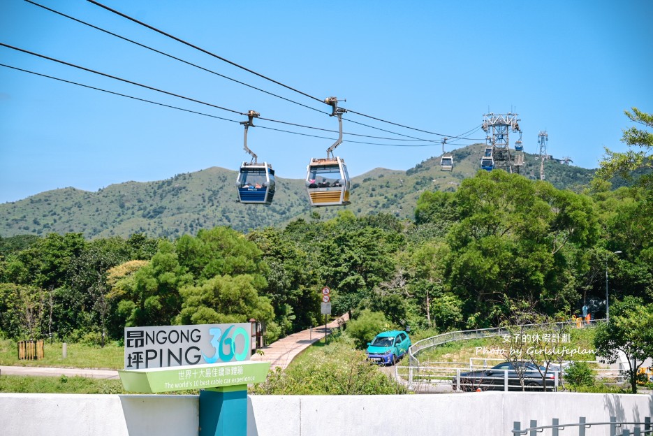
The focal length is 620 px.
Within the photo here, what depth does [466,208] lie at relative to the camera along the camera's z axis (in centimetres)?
3738

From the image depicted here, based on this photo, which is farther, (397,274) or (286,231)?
(286,231)

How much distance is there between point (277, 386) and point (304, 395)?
5.00 metres

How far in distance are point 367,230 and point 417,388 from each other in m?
24.4

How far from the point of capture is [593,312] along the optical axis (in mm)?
41625

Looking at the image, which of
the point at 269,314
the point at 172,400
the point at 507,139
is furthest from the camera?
the point at 507,139

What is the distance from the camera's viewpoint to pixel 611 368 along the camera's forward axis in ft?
83.4

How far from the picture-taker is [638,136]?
57.4 feet

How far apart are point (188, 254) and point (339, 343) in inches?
490

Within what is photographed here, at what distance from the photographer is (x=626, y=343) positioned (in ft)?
64.2

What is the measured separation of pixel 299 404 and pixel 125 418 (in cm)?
270

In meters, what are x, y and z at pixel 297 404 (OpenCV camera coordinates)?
(-0.47, 2.97, 9.96)

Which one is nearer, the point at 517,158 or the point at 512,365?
the point at 512,365

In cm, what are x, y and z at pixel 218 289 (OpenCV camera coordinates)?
(-592, 392, 3412)

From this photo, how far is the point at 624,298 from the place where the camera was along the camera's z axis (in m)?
38.0

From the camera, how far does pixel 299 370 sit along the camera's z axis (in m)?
16.6

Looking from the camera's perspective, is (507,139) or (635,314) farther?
(507,139)

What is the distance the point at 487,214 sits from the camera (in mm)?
36438

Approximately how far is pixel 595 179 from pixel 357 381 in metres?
9.58

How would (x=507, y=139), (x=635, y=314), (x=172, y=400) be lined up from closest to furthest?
(x=172, y=400)
(x=635, y=314)
(x=507, y=139)

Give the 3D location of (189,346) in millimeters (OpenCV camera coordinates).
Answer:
(-2091, 1968, 9523)

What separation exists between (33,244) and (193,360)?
48.1m

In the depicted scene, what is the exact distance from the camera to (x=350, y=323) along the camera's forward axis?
34750 millimetres
